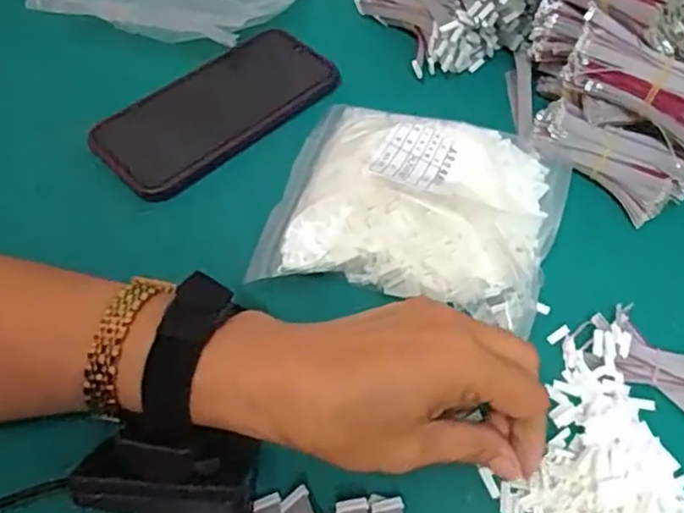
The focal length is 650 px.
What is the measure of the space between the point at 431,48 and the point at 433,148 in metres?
0.114

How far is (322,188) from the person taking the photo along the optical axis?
35.7 cm

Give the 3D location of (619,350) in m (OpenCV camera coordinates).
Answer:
(0.144, 0.048, 0.336)

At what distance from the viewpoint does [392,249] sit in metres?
0.361

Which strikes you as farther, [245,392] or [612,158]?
[612,158]

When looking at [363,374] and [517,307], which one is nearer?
[363,374]

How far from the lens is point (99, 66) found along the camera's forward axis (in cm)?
88.1

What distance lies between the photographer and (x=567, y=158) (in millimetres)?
398

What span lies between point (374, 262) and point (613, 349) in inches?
5.26

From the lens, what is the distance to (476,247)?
0.361m

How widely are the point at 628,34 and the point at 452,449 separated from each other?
244 mm

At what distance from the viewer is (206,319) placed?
289 mm

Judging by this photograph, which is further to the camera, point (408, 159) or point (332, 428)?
point (408, 159)

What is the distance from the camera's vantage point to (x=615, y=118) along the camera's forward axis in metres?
0.384

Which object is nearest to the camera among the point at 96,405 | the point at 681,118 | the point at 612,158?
the point at 96,405

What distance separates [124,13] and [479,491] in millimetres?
356

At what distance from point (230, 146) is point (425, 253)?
0.149 meters

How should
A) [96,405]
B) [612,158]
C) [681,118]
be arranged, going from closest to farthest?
[96,405], [681,118], [612,158]

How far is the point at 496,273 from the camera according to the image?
36.3 cm

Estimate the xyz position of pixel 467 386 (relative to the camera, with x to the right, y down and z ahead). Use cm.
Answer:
(5.1, 5.0, 26.5)

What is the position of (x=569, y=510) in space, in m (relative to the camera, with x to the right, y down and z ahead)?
(0.102, 0.111, 0.302)

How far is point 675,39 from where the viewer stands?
1.117ft

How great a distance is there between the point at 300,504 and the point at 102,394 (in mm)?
97
